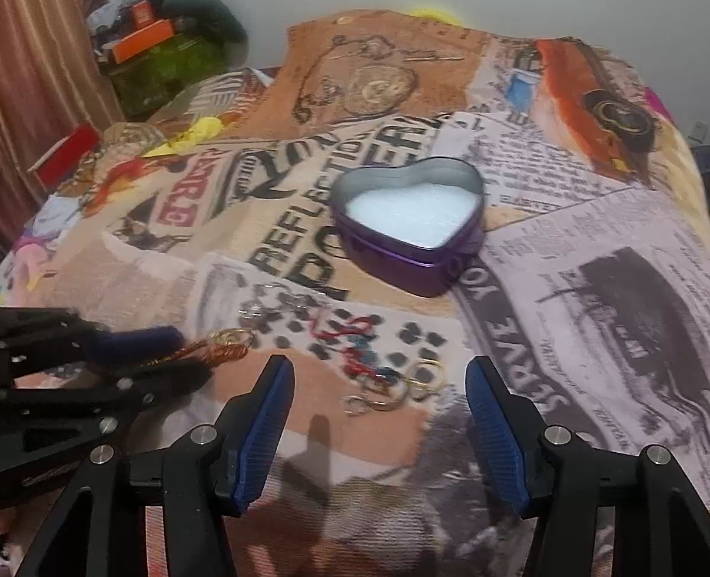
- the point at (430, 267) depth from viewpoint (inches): 7.3
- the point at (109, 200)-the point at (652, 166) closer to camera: point at (109, 200)
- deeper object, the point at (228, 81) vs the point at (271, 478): point at (228, 81)
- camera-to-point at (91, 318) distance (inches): 8.8
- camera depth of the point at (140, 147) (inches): 31.6
